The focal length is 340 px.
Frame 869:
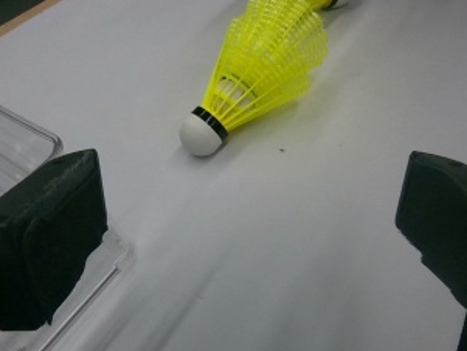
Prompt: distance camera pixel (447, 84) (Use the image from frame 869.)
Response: 224 millimetres.

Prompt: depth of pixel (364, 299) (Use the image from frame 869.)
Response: 145 millimetres.

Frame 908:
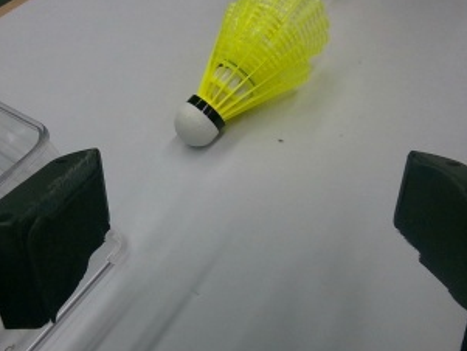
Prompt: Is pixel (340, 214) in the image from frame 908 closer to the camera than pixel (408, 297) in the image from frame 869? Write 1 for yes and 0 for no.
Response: 0

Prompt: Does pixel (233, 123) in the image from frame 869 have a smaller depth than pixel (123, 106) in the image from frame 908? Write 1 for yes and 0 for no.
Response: 1

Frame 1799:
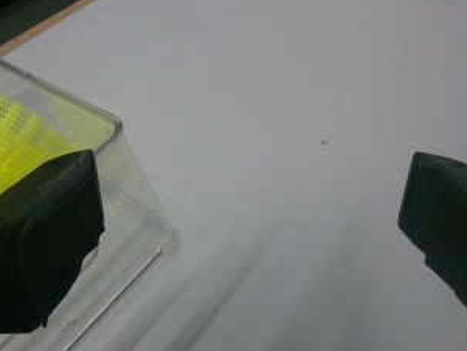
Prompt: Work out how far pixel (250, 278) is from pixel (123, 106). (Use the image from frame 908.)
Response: 164 millimetres.

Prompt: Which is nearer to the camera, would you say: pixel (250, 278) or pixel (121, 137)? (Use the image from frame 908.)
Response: Pixel (250, 278).

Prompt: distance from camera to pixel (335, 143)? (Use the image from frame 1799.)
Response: 206 millimetres.

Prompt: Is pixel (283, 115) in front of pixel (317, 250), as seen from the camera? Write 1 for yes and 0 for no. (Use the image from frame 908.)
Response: 0

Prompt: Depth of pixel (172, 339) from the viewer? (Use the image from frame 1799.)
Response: 147 millimetres.

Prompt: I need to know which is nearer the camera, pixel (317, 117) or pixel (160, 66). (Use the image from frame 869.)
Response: Pixel (317, 117).

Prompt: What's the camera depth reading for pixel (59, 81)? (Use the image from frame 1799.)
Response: 326 millimetres.

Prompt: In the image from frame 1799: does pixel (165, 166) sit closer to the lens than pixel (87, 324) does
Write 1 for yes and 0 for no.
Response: 0

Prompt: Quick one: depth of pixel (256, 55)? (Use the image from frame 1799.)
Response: 290 millimetres.

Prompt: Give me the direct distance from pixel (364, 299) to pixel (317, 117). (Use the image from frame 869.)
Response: 120 millimetres.

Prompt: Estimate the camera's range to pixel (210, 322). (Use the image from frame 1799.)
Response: 149 millimetres.

